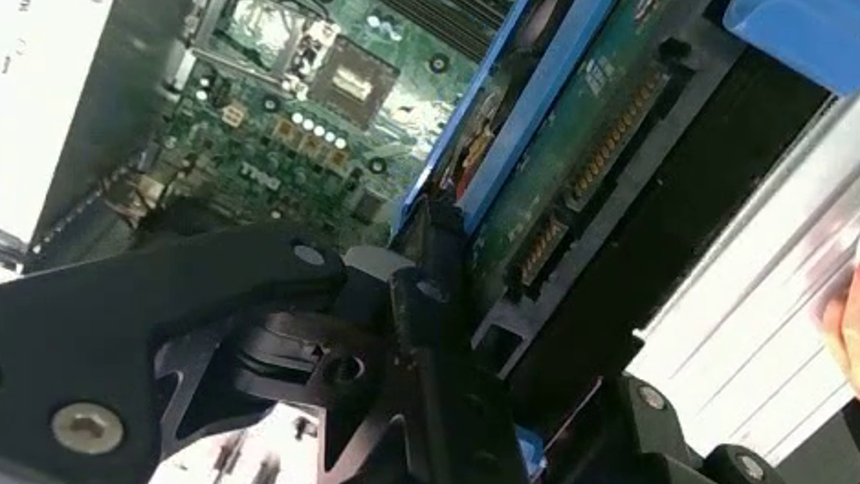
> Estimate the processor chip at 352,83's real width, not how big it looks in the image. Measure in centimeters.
4.1
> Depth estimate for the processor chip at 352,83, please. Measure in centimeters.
43.2
